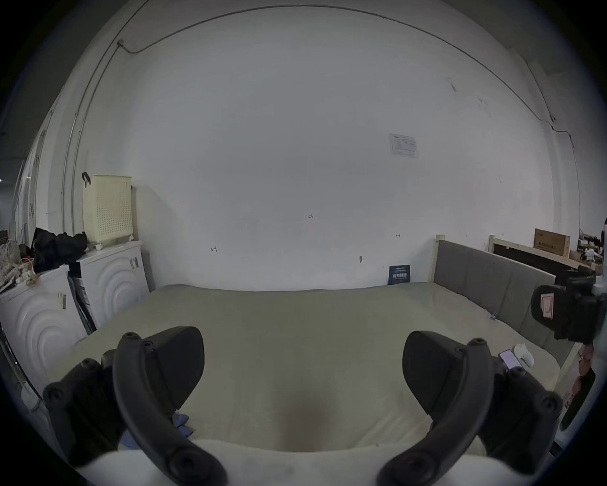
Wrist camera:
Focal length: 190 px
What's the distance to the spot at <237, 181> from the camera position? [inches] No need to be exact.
42
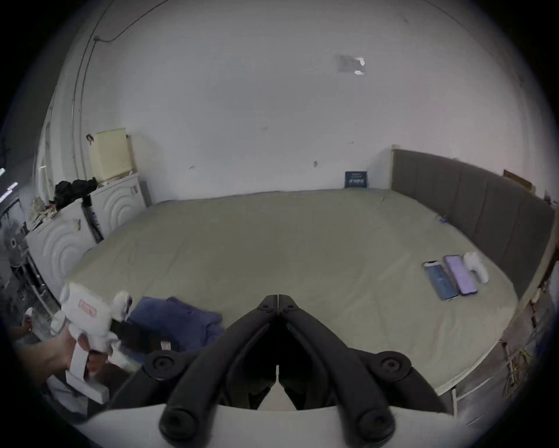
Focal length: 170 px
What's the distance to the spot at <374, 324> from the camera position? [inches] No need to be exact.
10
